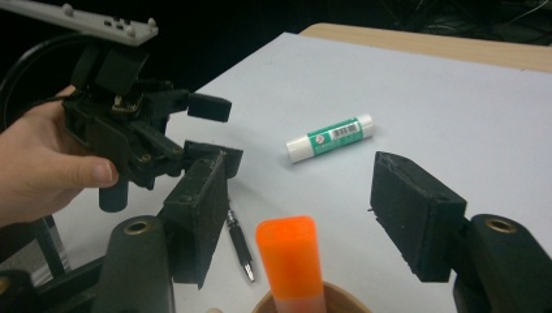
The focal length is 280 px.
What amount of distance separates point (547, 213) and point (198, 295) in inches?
11.02

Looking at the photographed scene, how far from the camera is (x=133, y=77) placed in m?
0.205

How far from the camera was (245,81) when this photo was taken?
1.556 ft

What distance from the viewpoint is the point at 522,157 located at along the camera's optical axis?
0.813ft

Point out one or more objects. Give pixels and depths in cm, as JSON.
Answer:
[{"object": "orange marker", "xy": [290, 260], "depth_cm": 11.2}]

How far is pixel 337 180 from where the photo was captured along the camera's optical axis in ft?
0.929

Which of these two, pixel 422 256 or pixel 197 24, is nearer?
pixel 422 256

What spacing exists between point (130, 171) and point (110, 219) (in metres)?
0.185

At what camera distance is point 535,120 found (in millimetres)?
271

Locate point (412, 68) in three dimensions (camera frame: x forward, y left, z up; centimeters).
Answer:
(38.1, -18.5, 11.8)

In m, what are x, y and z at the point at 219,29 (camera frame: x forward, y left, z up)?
(1.289, 0.257, 0.578)

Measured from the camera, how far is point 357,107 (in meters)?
0.353

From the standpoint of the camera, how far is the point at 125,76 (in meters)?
0.203

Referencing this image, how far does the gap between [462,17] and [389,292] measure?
1731 millimetres

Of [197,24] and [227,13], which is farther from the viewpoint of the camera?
[227,13]

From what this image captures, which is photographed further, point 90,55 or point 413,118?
point 413,118

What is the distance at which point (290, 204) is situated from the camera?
278 millimetres

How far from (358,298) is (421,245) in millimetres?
156
